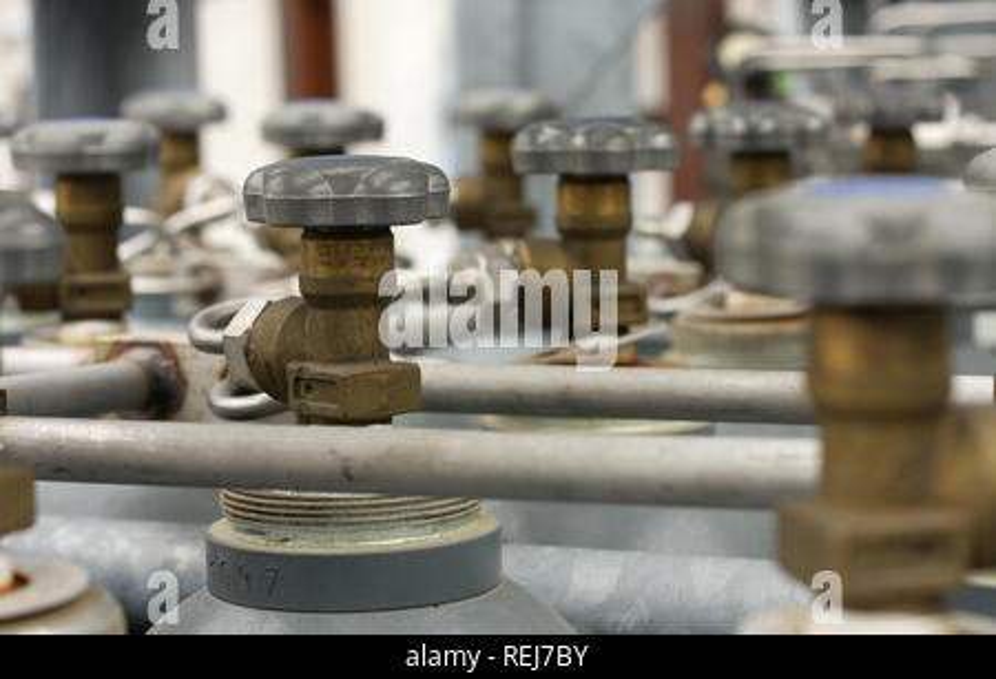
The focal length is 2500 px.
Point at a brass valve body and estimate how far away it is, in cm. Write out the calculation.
Location: (879, 461)
Edge pixels: (879, 308), (879, 607)
Apparent size = 607 - 308 = 299 px
Real size: about 6.9 cm
Distance = focal length * real size / apparent size = 2500 * 6.9 / 299 = 57.7 cm
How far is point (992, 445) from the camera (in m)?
0.597
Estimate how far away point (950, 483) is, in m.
0.592
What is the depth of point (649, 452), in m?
0.645
